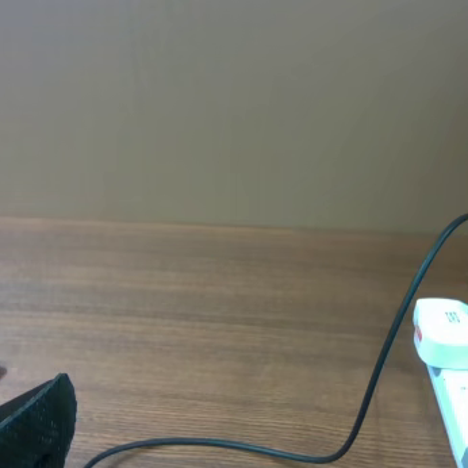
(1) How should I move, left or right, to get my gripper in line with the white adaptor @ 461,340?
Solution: Right, no doubt.
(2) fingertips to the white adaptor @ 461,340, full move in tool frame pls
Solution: It's 13.0cm to the right, 13.3cm down and 19.8cm forward.
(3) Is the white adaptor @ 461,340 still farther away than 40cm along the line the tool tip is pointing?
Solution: no
